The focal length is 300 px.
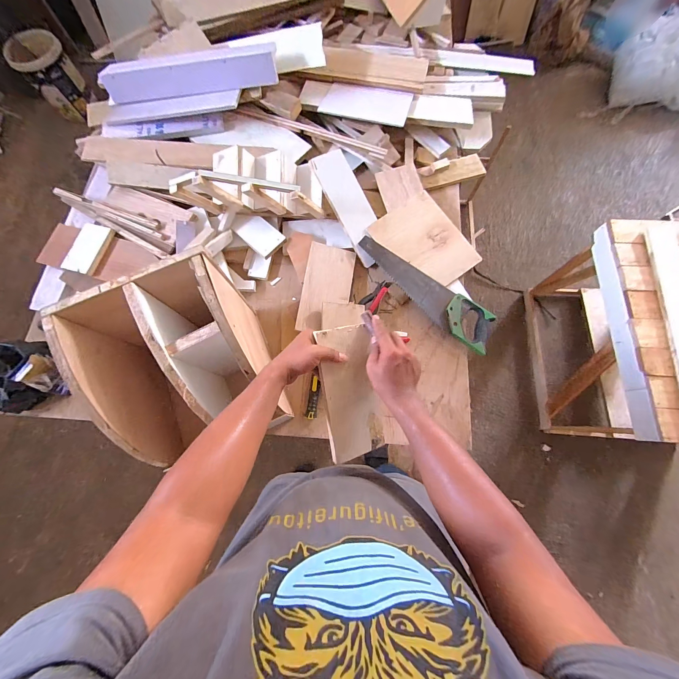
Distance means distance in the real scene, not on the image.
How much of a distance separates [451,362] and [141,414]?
0.743 meters

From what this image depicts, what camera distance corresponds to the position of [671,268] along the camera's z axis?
0.990m

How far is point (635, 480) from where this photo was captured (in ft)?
4.124

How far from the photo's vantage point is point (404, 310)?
0.825m

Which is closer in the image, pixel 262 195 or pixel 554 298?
pixel 262 195

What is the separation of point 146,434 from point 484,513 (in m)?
0.647

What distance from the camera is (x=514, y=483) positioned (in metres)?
1.394

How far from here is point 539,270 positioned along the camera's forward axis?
174.7cm

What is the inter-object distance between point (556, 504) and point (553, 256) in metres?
1.326

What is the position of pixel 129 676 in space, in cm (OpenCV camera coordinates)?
(-12.4, 19.9, 17.6)

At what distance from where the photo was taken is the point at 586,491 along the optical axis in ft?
4.291

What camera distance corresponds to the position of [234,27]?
960mm

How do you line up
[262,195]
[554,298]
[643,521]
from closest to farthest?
[262,195] < [643,521] < [554,298]

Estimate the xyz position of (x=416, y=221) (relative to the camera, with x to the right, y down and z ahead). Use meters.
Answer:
(0.218, -0.335, 0.845)

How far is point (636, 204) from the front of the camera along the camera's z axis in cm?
175.9

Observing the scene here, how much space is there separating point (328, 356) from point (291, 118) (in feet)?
2.693

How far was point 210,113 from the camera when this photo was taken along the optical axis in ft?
3.033

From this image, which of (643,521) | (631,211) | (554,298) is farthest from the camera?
(631,211)

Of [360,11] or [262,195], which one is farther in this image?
[360,11]

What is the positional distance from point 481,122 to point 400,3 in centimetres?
57.2

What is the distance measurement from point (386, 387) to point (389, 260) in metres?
0.460

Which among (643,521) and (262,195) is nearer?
(262,195)

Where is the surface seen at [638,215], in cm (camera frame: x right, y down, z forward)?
(176.4, -73.3, 175.6)
